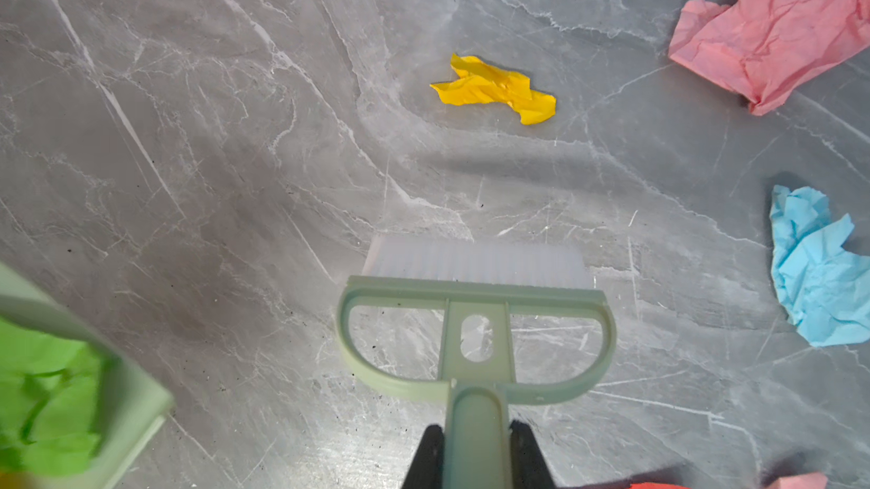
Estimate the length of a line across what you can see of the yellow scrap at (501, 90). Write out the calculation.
Real size ≈ 7.0 cm
Opposite edges: (457, 79), (556, 105)
Size in the image = √((556 - 457)² + (105 - 79)²) = 102 px
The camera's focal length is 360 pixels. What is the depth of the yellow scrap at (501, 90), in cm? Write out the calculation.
Distance = focal length × real size / size in the image = 360 × 7.0 / 102 = 24.7 cm
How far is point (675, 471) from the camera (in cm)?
22.3
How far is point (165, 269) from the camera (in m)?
0.269
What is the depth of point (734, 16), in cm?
22.6
